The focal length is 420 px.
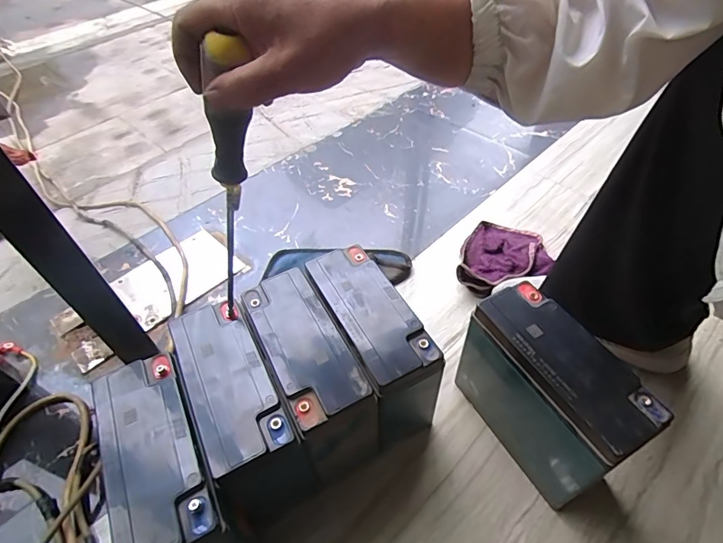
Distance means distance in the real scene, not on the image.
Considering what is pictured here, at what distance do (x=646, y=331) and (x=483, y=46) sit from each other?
38.1 cm

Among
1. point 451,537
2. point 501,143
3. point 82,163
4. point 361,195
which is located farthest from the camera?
point 82,163

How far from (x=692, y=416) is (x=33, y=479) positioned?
0.799 metres

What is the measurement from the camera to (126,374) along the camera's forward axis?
39.8 cm

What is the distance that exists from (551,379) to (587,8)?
0.939 feet

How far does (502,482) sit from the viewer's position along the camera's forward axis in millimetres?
479

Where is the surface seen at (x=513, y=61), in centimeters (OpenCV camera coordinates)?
(10.4, -14.3, 28.9)

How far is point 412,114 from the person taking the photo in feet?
3.404

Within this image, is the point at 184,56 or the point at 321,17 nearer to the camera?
the point at 321,17

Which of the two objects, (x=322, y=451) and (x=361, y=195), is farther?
(x=361, y=195)

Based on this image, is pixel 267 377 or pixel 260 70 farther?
pixel 267 377

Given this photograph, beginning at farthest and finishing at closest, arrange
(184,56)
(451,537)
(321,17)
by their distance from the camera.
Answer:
(451,537) → (184,56) → (321,17)

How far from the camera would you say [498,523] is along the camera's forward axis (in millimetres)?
453

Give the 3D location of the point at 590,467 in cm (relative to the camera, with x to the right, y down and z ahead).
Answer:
(19.7, 16.9, 36.6)

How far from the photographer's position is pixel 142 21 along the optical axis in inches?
85.13

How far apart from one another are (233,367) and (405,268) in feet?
1.167

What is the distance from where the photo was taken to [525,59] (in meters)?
0.289

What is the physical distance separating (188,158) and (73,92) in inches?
36.95

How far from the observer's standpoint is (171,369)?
0.404m

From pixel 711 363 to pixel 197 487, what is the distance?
0.638m

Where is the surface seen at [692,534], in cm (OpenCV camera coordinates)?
(34.3, 27.2, 44.0)

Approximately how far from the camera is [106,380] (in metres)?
0.393

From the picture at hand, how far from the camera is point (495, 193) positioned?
2.683 feet
